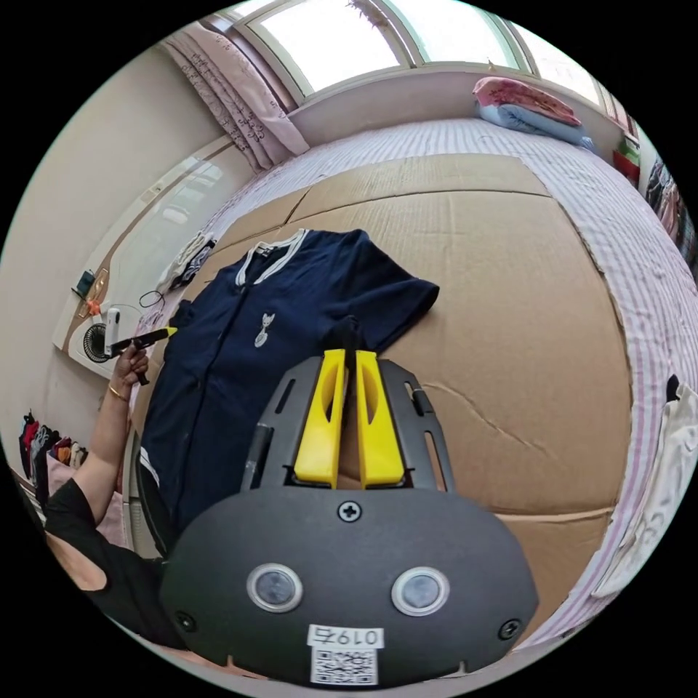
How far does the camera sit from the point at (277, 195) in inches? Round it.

35 inches

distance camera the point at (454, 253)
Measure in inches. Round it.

11 inches

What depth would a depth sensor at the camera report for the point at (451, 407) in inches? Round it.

8 inches

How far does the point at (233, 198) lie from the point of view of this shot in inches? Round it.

53 inches

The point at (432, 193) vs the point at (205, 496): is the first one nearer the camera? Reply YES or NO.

NO

